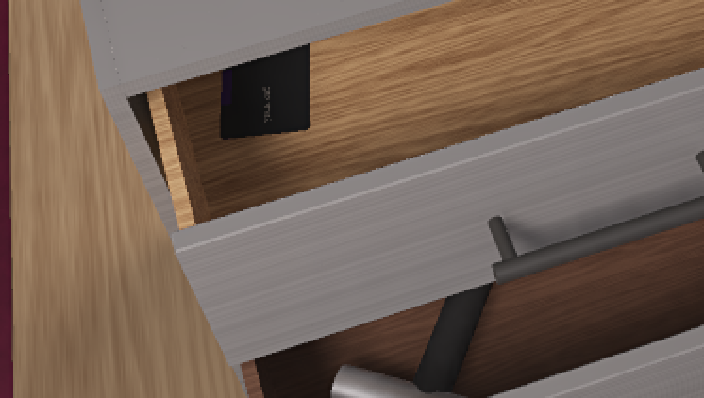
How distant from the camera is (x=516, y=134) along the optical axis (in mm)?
635

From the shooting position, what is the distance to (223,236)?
627mm

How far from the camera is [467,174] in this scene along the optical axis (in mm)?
639

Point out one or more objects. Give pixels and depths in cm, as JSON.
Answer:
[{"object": "card", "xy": [267, 95], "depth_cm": 81.9}]

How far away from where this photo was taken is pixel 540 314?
851 mm

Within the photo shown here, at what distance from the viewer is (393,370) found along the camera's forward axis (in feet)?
2.77

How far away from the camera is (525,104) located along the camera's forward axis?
2.580ft
